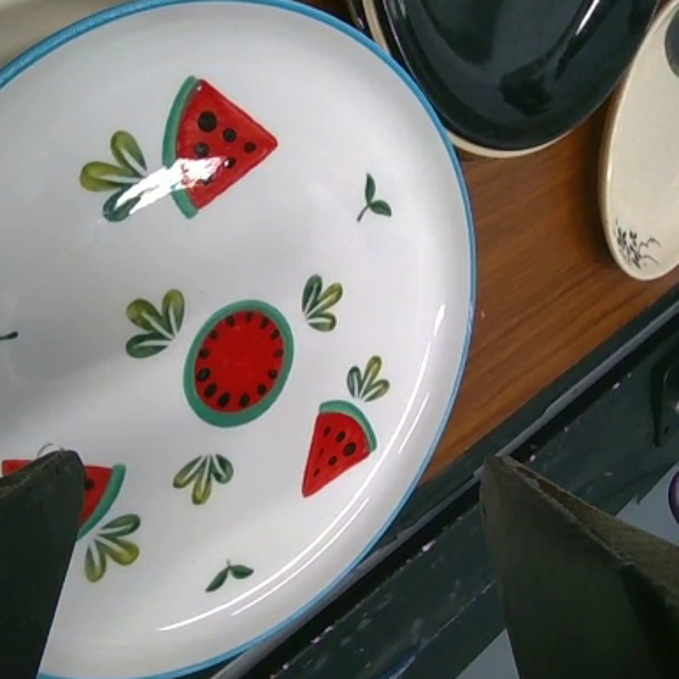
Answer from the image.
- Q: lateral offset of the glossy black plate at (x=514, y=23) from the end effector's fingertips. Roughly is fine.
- right 8 centimeters
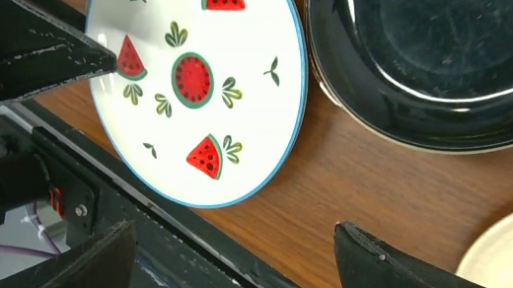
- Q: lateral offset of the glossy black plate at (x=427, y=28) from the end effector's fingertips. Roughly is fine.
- right 10 centimeters
